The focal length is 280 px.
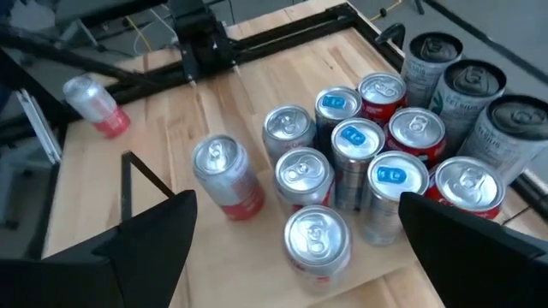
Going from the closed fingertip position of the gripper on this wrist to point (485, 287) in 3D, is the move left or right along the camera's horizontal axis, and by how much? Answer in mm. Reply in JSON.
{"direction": "right", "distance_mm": 41}

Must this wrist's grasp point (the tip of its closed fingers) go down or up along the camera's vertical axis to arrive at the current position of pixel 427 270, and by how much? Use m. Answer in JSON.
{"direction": "down", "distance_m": 0.020}

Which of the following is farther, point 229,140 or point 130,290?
point 229,140

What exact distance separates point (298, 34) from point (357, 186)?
0.506 m

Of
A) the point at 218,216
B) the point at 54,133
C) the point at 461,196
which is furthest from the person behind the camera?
the point at 54,133

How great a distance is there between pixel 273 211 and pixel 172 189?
209mm

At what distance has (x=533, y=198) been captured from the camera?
1.245 ft

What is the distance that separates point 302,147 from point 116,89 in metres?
0.578

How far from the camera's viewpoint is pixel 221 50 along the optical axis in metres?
0.639

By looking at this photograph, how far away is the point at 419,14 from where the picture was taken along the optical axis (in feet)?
7.068

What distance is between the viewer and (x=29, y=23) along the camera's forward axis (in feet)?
7.198

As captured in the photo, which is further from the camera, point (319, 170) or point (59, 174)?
point (59, 174)

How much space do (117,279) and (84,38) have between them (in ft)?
10.643

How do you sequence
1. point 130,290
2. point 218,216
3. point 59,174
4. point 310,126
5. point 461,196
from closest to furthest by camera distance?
point 130,290 → point 461,196 → point 310,126 → point 218,216 → point 59,174

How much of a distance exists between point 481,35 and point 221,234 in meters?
2.284

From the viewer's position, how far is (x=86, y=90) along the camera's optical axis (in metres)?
0.504

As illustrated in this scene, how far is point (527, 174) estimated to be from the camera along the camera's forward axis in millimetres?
397

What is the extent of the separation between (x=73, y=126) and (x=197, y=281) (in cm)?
52.2

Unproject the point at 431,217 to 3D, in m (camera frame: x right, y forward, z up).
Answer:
(0.048, 0.087, -0.020)

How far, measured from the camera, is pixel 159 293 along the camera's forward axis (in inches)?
3.07

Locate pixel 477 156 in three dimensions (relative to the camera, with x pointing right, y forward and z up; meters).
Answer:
(0.191, 0.265, -0.002)

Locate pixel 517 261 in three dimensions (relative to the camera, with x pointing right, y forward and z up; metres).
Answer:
(0.052, 0.061, -0.024)

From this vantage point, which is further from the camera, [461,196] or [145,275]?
[461,196]

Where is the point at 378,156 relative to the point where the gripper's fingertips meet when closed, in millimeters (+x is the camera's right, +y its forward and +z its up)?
(83, 152, 16)

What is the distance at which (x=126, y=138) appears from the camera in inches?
23.12

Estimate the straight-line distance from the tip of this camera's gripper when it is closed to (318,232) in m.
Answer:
0.145

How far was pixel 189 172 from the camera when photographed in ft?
1.673
